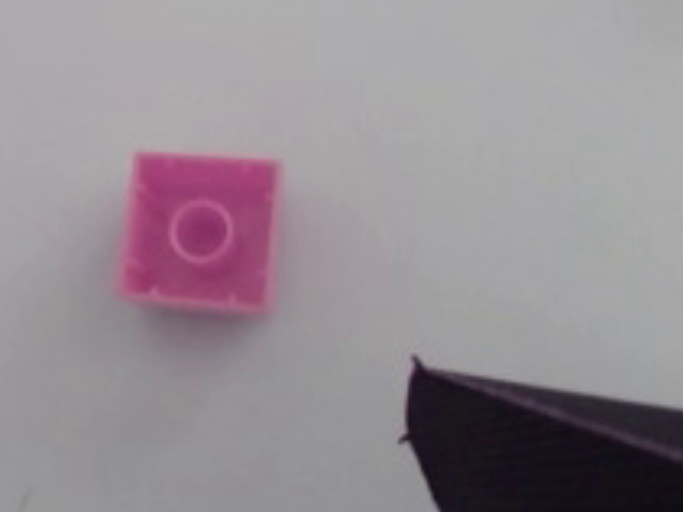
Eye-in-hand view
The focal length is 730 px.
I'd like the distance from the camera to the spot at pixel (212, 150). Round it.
7 in
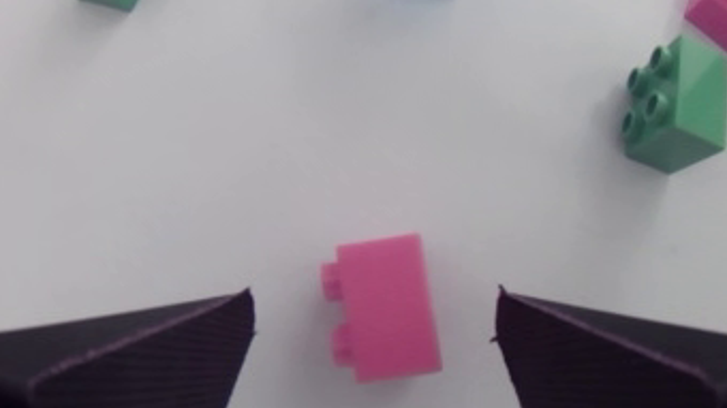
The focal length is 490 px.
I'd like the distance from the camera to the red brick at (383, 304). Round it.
4 in
